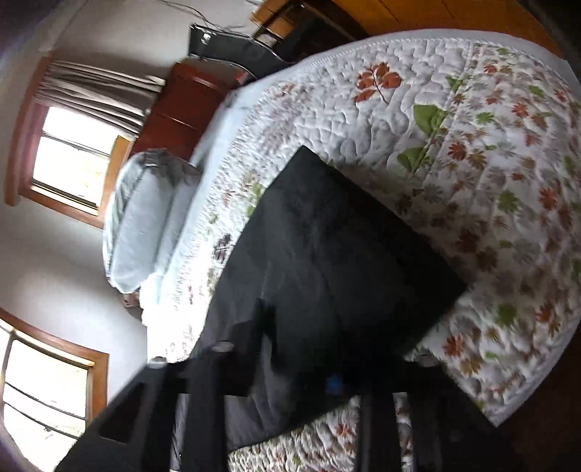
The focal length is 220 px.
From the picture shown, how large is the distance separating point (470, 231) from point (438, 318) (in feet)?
0.18

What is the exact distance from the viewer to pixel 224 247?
1.400 feet

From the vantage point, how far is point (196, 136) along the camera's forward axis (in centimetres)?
174.0

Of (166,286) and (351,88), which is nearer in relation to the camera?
(351,88)

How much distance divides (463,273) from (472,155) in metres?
0.08

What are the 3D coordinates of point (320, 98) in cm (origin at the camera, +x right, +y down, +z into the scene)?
(4.4, -21.9, 27.3)

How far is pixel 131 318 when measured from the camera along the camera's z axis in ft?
6.42

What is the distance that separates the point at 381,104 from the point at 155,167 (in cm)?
111.5

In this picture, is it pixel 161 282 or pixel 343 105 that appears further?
pixel 161 282

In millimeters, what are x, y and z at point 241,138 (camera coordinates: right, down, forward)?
(-144, -320, 592)

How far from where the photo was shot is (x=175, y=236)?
1.07 metres

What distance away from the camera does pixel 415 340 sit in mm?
110

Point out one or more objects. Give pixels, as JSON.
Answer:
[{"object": "dark chair", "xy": [232, 50]}]

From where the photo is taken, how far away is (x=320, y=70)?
325 mm

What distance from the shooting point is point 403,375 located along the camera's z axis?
62 mm

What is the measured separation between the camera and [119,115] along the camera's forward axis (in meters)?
1.30

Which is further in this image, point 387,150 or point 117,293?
point 117,293

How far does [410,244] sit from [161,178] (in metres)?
1.11
